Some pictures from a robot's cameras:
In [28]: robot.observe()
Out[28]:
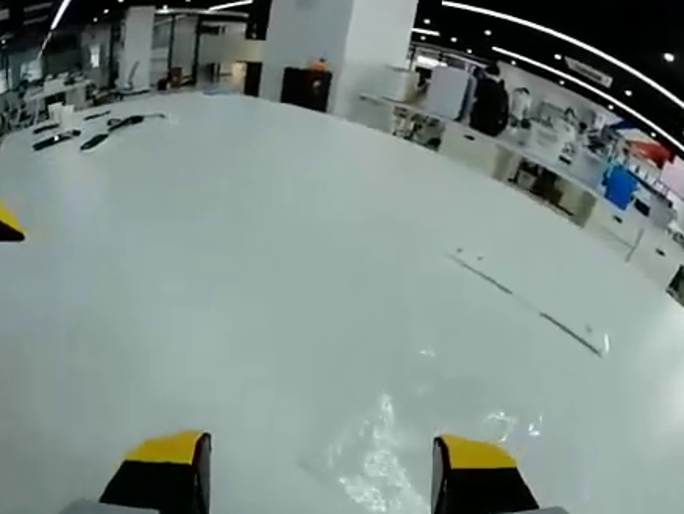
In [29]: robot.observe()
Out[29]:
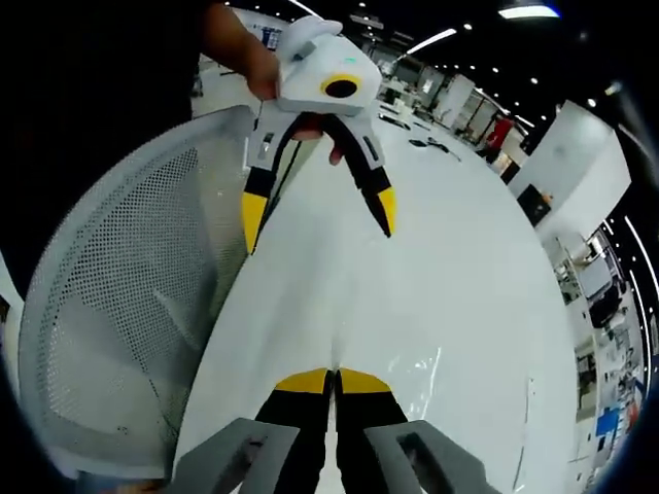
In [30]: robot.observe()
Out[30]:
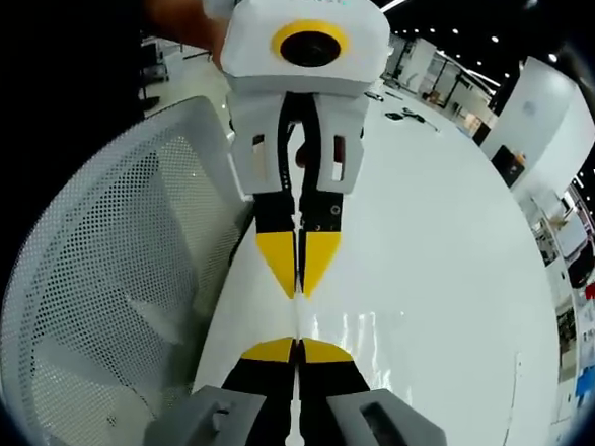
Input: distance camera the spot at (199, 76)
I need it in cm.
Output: Approx. 272.0cm.
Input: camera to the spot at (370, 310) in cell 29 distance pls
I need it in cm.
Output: Approx. 27.3cm.
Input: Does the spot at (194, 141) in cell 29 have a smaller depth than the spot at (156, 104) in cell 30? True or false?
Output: True.
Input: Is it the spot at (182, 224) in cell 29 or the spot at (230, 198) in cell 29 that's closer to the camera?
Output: The spot at (182, 224) in cell 29.
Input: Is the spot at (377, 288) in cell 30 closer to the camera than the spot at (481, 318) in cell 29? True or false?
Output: True.
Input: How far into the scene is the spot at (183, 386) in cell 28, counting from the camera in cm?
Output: Approx. 21.8cm.
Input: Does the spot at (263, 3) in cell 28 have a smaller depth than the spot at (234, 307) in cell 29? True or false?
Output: False.
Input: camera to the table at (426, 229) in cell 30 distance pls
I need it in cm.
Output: Approx. 34.5cm.
